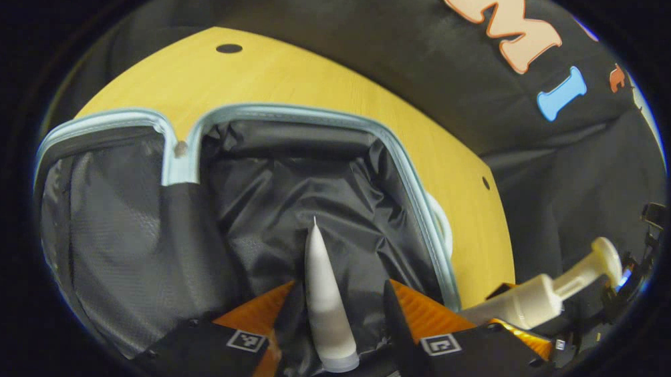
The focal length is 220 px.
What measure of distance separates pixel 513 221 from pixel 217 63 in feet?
3.447

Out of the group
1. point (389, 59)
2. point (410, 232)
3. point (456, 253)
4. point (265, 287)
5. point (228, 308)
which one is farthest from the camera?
point (389, 59)

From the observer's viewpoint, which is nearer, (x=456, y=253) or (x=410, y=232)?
(x=410, y=232)

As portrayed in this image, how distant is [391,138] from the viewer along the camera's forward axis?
10.01 inches

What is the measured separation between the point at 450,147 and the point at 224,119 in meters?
0.592

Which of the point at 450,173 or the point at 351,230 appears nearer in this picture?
the point at 351,230

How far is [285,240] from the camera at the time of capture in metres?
0.196

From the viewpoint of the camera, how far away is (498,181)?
683mm

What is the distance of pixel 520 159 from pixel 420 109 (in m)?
0.530

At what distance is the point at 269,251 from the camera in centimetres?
18.3

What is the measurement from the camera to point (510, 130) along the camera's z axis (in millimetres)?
525

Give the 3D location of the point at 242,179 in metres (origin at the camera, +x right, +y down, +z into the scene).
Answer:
(-0.091, -0.011, 0.197)

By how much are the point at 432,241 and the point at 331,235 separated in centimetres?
11.2

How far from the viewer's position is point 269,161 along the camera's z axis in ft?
0.723

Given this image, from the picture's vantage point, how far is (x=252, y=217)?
190 millimetres

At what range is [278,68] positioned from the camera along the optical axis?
335 millimetres

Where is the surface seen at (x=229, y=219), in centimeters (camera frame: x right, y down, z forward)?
(-9.7, 3.0, 17.7)

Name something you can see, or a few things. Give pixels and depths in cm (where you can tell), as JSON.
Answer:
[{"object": "grey mesh divider", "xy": [115, 235]}, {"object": "suitcase", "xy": [295, 113], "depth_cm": 18.7}, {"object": "white tube", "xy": [329, 308]}]
